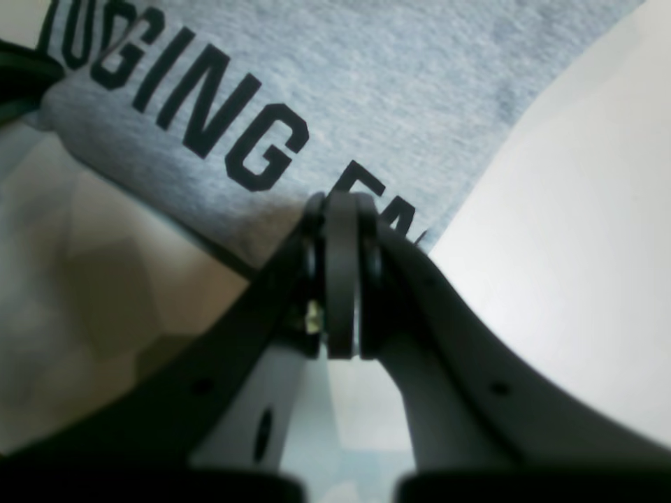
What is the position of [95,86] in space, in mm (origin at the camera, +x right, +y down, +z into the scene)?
(-98, -68, 160)

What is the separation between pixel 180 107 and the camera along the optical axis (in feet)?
0.519

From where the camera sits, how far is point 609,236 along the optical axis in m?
0.168

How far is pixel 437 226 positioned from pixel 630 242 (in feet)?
0.292

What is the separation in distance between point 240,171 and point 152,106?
0.044 meters

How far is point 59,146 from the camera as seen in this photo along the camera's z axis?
17.0cm

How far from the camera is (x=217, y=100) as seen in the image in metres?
0.158

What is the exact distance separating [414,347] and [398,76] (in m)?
0.130

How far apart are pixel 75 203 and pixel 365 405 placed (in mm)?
151

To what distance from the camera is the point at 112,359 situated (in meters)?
0.164

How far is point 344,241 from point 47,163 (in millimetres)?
152

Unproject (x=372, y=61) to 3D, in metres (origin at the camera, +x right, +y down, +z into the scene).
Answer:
(0.016, -0.081, 0.163)

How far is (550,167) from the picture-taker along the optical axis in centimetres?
17.0

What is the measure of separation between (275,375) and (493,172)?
0.139m

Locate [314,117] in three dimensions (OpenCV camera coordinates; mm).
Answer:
(-8, -57, 162)

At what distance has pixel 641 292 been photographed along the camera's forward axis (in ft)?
0.544

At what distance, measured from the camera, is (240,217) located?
16.1 centimetres

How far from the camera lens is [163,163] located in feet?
0.525
